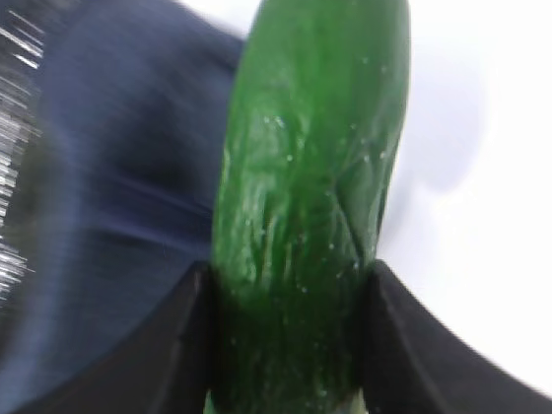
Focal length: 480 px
**Question:** is the spot at [306, 49] more distant from the lens than the spot at [545, 92]
True or false?
**Answer:** False.

**Question:** is the spot at [414, 250] more distant from the lens than the spot at [291, 346]
True or false?
**Answer:** True.

**Question:** is the spot at [538, 337] more distant from the lens than the spot at [387, 374]
True or false?
**Answer:** True.

**Question:** I need the actual distance from the spot at [545, 92] to the spot at [291, 346], not the on-screen one.
**Answer:** 8.7 inches.

**Question:** Does the spot at [339, 354] sit beyond the 10 inches mark from the camera? True or false?
**Answer:** False.

